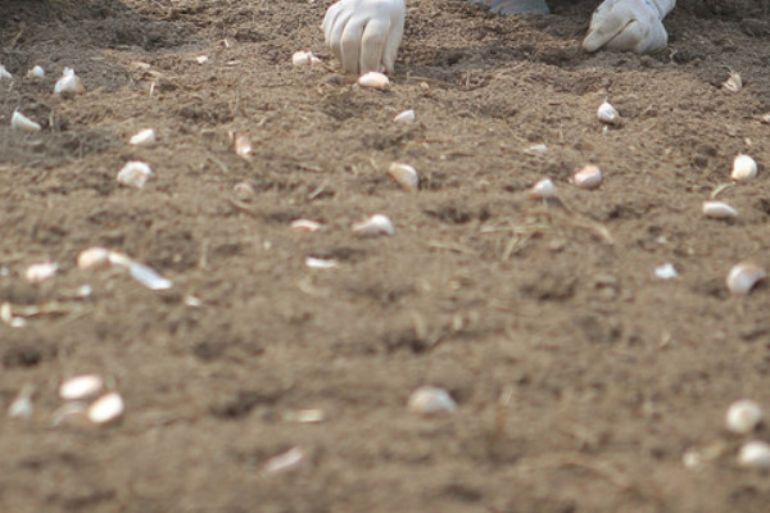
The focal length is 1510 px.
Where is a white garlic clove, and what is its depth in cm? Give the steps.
Position in the image: (431, 402)
Opposite edges: (410, 400), (456, 403)
Apparent size = √((456 − 410)² + (403 − 400)²) = 46 px
Real size ≈ 2.8 cm
Distance from the camera = focal length × real size / apparent size = 1510 × 2.8 / 46 = 91.9 cm
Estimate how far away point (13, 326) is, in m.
0.97
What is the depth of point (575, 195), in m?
1.16
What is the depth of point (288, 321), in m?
0.97
